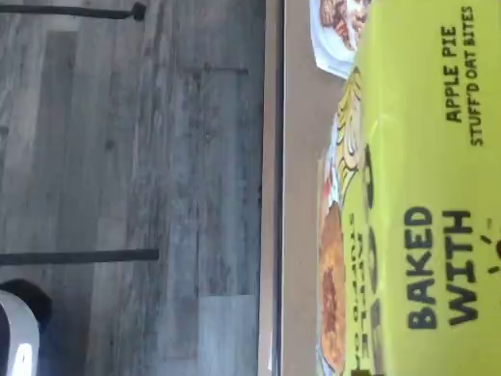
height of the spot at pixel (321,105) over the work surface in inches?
0.0
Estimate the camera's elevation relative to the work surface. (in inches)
11.2
